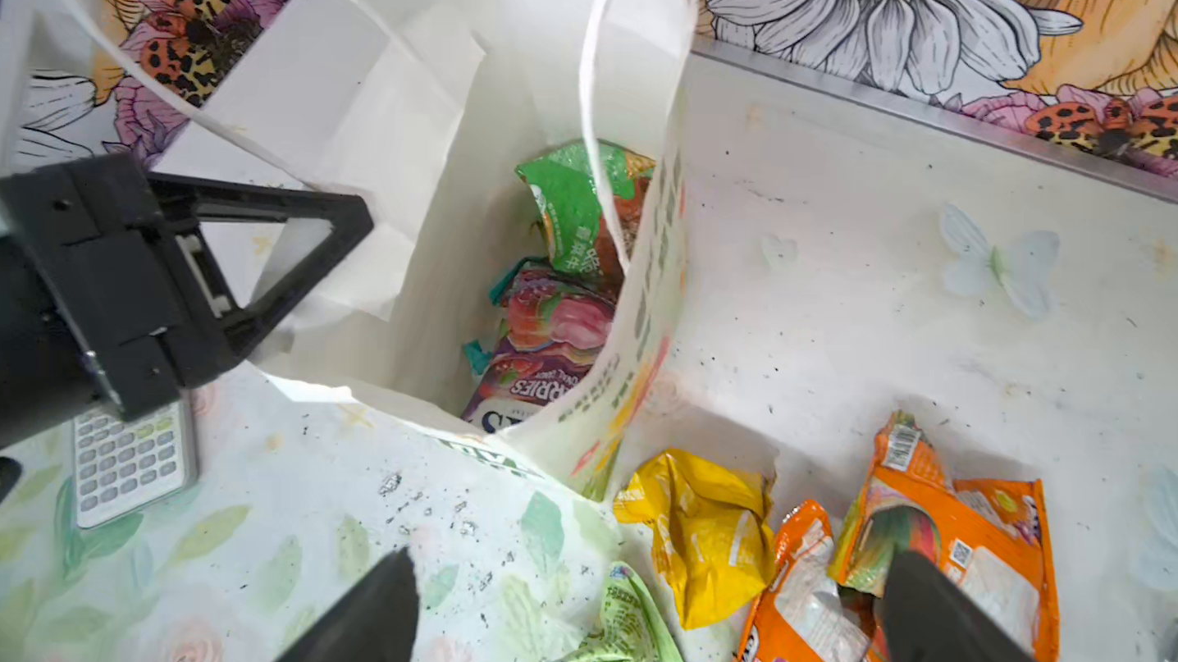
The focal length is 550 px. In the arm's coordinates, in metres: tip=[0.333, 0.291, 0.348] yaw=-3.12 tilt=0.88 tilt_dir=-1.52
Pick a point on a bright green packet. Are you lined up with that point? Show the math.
Bright green packet: pixel (630, 646)
Going straight down, the gripper lands at: (660, 546)
Error right in the image ≈ -0.019 m
Error up in the image ≈ -0.053 m
Image right, in the arm's axes = (cos(yaw), sin(yaw)) = (cos(-3.12), sin(-3.12)) = (-1.000, -0.022)
Image up, in the arm's axes = (-sin(yaw), cos(yaw)) = (0.022, -1.000)
Move = error right × image right + error up × image up = -0.019 × (-1.000, -0.022) + (-0.053) × (0.022, -1.000) = (0.018, 0.053) m
New position = tip + move = (0.333, 0.291) + (0.018, 0.053) = (0.351, 0.344) m
Length of the move = √(0.018² + 0.053²) = 0.056 m
Lined up (within 0.02 m)? 0.056 ≥ 0.02, so no
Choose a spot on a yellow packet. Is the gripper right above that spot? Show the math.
Yellow packet: pixel (701, 503)
Going straight down, the gripper lands at: (660, 546)
Error right in the image ≈ 0.026 m
Error up in the image ≈ 0.022 m
Image right, in the arm's axes = (cos(yaw), sin(yaw)) = (cos(-3.12), sin(-3.12)) = (-1.000, -0.022)
Image up, in the arm's axes = (-sin(yaw), cos(yaw)) = (0.022, -1.000)
Move = error right × image right + error up × image up = 0.026 × (-1.000, -0.022) + 0.022 × (0.022, -1.000) = (-0.026, -0.023) m
New position = tip + move = (0.333, 0.291) + (-0.026, -0.023) = (0.307, 0.268) m
Length of the move = √((-0.026)² + (-0.023)²) = 0.035 m
Lined up (within 0.02 m)? 0.035 ≥ 0.02, so no
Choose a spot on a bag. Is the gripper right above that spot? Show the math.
Bag: pixel (543, 56)
Going straight down, the gripper lands at: (660, 546)
Error right in the image ≈ -0.063 m
Error up in the image ≈ 0.245 m
Image right, in the arm's axes = (cos(yaw), sin(yaw)) = (cos(-3.12), sin(-3.12)) = (-1.000, -0.022)
Image up, in the arm's axes = (-sin(yaw), cos(yaw)) = (0.022, -1.000)
Move = error right × image right + error up × image up = -0.063 × (-1.000, -0.022) + 0.245 × (0.022, -1.000) = (0.068, -0.244) m
New position = tip + move = (0.333, 0.291) + (0.068, -0.244) = (0.401, 0.047) m
Length of the move = √(0.068² + (-0.244)²) = 0.253 m
Lined up (within 0.02 m)? 0.253 ≥ 0.02, so no
